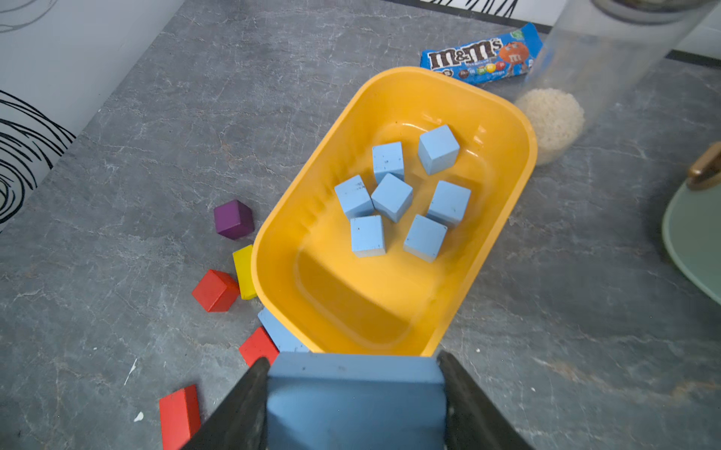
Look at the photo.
**What's the distance between the yellow tub @ (394,72) and the light-blue block @ (354,401) (centimetres)? Leave out the unit.**
25.3

**Say whether the light-blue block @ (354,401) sits closer to the lens than the surface at (604,50) does. Yes or no?**
Yes.

**At what distance from the camera does the surface at (307,404) appear (centimetres)? Leave out the unit.**
8.0

**Guess how far the surface at (65,136) is from the lens. (Unit: centimetres) Leave out the unit.**
44.0

**For the surface at (560,54) and the surface at (411,192), which is farther from the camera?**
surface at (411,192)

**Camera-to-yellow tub @ (394,72) range (centimetres)? Leave out the unit.**
24.3

**What distance separates the surface at (560,54) from the surface at (411,192) (centimetres)? Leave out the unit.**
13.7

**Tell me the distance between the camera and the surface at (509,169). (Unit: centimetres) Leave out the unit.**
22.4

